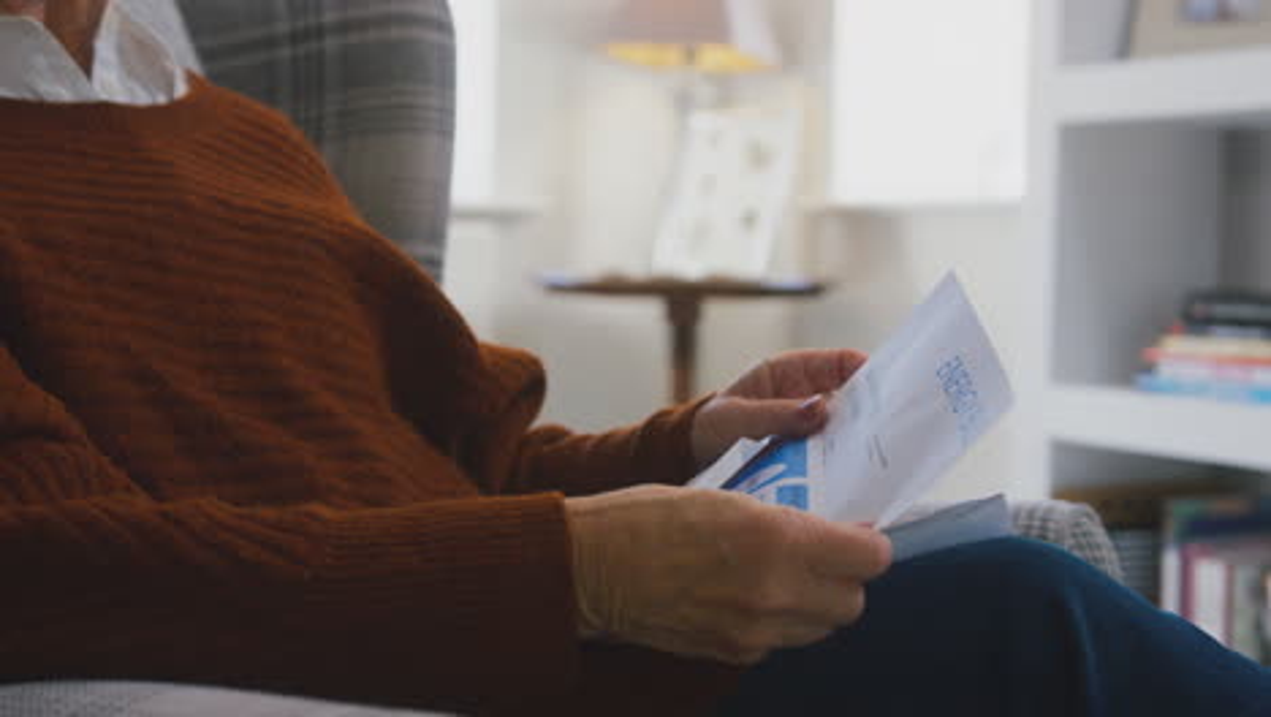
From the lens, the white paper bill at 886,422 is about 54.5 in away.
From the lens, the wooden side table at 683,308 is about 135.8 in away.
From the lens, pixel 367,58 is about 75.9 in away.
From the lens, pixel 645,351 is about 157.2 in away.
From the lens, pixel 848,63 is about 147.6 in away.
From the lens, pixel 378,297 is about 66.4 in away.
